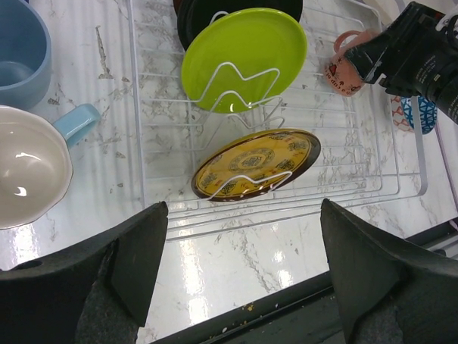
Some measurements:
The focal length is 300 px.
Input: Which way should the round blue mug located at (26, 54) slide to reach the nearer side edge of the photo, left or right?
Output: left
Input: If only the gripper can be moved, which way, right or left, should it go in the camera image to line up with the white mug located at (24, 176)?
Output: left
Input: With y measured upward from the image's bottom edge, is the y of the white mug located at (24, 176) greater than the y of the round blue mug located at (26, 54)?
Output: no
